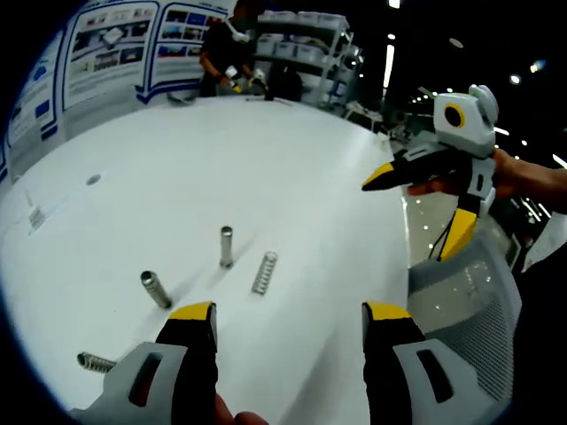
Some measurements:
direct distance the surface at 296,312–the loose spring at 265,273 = 5.5 centimeters
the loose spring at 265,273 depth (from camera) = 20.3 centimeters
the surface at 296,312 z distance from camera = 18.2 centimeters
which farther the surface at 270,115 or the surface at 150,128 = The surface at 270,115
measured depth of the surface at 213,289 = 17.8 centimeters
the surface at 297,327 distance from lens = 16.9 centimeters
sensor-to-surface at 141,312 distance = 12.9 centimeters
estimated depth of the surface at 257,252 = 22.9 centimeters
